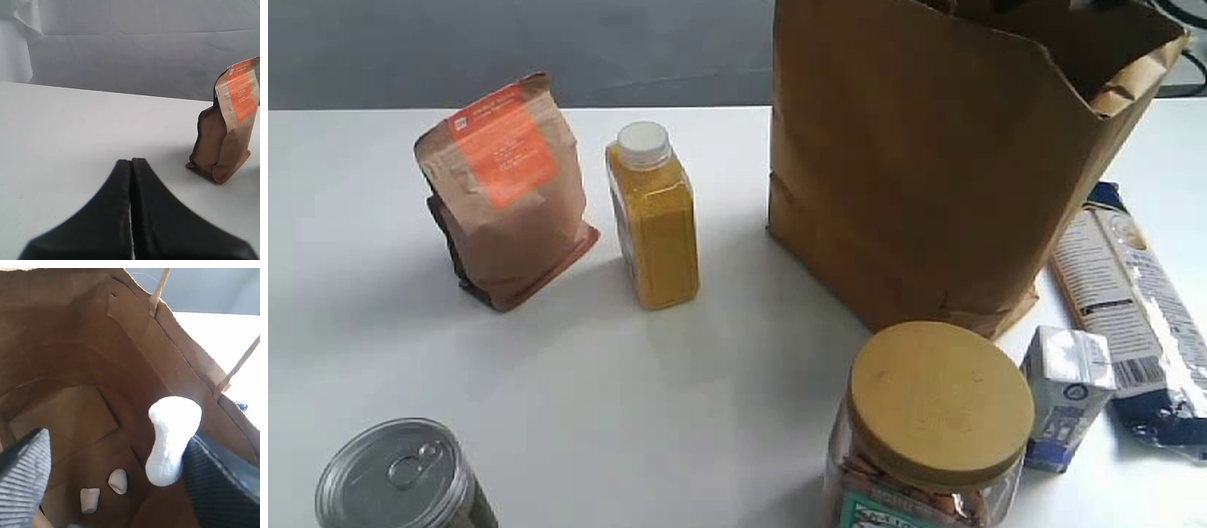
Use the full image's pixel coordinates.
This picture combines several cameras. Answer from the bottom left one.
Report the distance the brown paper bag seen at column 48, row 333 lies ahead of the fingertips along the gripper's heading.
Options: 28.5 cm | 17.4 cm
17.4 cm
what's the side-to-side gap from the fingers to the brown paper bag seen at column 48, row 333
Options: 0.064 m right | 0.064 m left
0.064 m left
